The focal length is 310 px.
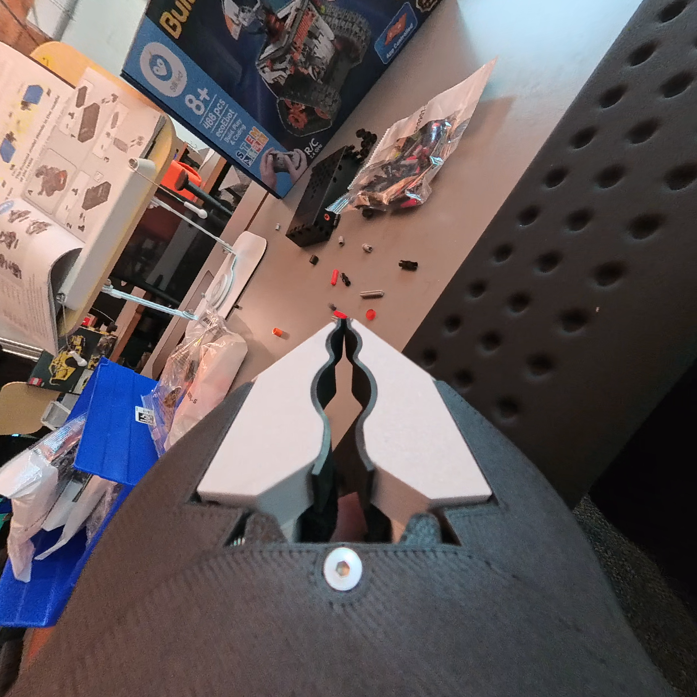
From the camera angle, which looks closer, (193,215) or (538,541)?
(538,541)

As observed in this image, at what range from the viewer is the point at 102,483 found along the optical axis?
0.370 m

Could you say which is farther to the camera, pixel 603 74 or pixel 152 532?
pixel 603 74

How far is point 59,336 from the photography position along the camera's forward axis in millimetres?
410

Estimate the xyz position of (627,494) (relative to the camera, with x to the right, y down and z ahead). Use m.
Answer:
(0.097, 0.051, 0.107)

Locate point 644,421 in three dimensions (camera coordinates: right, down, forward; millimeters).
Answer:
(104, 26, 109)

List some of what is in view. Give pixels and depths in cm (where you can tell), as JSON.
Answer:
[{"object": "open white instruction booklet", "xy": [50, 148], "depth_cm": 39.4}, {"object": "small white sticker", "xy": [145, 415]}, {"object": "blue plastic bin", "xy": [113, 445], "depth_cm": 36.3}, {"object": "dark-blue cardboard kit box", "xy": [280, 68], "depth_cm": 37.9}, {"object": "table", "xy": [435, 211], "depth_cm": 23.8}, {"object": "clear plastic parts bag", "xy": [435, 148]}]

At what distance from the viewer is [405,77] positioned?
1.187 ft

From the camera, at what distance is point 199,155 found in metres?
3.505

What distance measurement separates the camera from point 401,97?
0.350 m

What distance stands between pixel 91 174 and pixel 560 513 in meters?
0.548

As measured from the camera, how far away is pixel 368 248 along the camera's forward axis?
0.273 meters

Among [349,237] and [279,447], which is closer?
[279,447]

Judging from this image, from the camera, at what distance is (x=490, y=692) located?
0.037 meters

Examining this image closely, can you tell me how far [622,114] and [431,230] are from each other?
0.110 metres

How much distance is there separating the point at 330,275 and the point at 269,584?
0.927 ft

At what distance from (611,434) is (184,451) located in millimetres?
136

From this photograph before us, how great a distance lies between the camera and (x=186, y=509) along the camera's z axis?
0.060m
